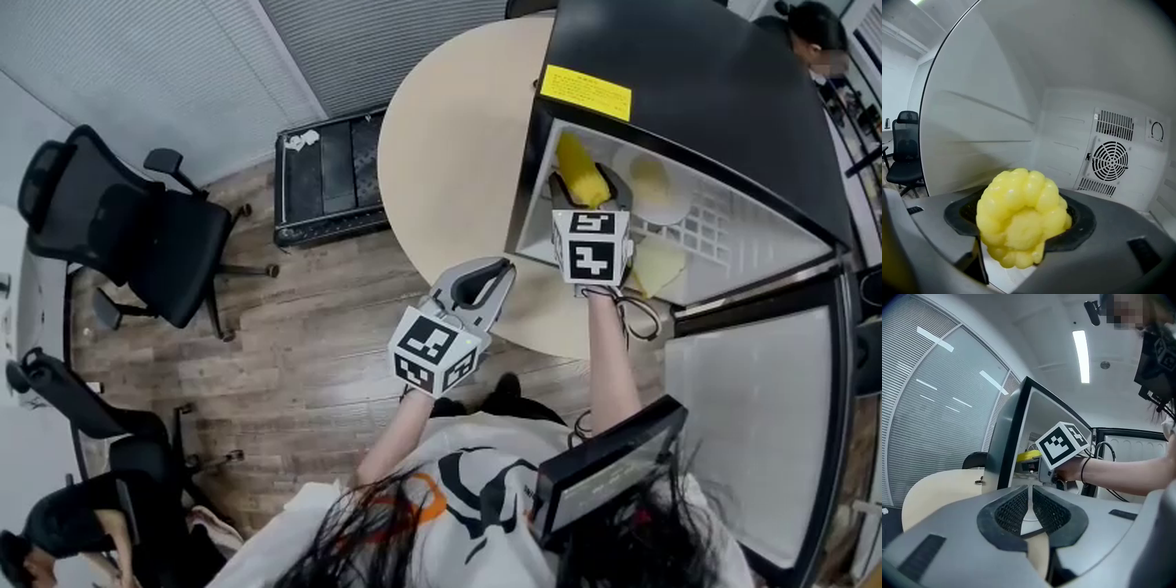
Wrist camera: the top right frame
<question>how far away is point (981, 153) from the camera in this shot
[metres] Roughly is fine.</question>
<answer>0.09</answer>
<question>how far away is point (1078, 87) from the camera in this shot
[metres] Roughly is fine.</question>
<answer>0.14</answer>
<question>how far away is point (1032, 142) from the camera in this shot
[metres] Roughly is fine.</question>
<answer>0.20</answer>
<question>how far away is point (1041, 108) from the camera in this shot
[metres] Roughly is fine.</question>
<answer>0.19</answer>
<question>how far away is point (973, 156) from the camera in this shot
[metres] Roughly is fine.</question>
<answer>0.08</answer>
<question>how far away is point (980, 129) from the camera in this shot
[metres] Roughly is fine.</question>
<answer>0.08</answer>
